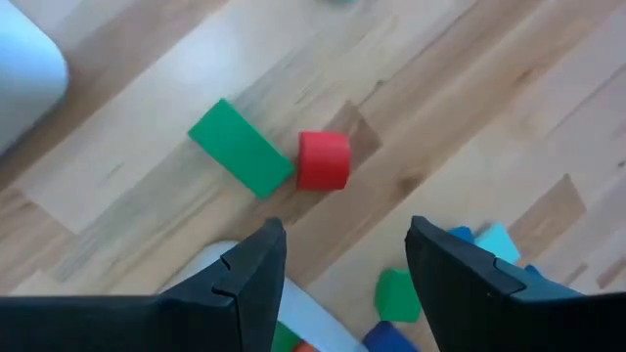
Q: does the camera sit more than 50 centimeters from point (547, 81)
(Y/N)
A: N
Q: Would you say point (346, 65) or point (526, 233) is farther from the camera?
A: point (526, 233)
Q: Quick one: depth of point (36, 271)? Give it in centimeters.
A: 18.6
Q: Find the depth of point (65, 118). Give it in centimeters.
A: 17.5
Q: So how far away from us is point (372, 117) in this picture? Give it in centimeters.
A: 21.7
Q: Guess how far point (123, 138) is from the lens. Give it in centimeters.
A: 18.4
